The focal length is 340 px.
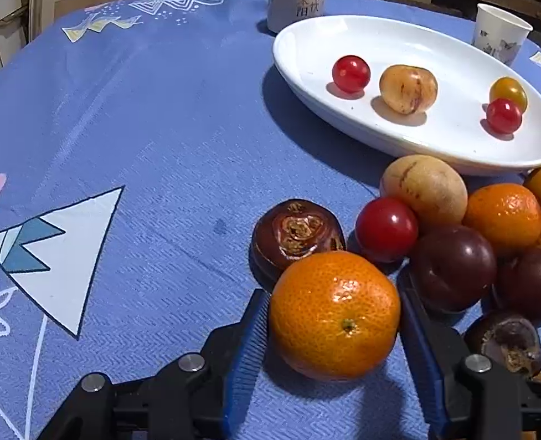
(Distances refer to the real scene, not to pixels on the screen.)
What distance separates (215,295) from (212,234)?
0.034m

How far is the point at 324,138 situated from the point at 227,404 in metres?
0.186

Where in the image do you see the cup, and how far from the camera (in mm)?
[502,32], 271 mm

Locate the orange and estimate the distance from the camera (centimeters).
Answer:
(336, 315), 9.8 centimeters

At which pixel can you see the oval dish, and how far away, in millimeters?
[449, 44], 303 millimeters

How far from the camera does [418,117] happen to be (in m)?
0.233

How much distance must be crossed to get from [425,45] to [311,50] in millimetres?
144

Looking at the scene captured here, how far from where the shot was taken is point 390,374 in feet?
0.405

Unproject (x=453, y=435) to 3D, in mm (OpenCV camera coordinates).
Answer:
(39, 51, 58)

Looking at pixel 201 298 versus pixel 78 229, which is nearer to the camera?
pixel 201 298

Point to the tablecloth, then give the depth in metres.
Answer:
(161, 160), 0.205 metres

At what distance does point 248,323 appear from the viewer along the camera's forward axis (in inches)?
3.96

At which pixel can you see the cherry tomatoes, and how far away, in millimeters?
(351, 74), 228 millimeters

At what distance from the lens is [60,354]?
12.6 cm

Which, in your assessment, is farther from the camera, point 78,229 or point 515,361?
point 78,229

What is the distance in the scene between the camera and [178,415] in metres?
0.063

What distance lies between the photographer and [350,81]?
0.756 feet

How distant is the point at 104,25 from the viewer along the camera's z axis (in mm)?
381

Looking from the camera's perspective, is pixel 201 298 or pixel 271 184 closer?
pixel 201 298

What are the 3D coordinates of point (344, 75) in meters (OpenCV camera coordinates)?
(0.052, -0.107, 0.230)

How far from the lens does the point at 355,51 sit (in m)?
0.301

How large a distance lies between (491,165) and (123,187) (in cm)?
21.2
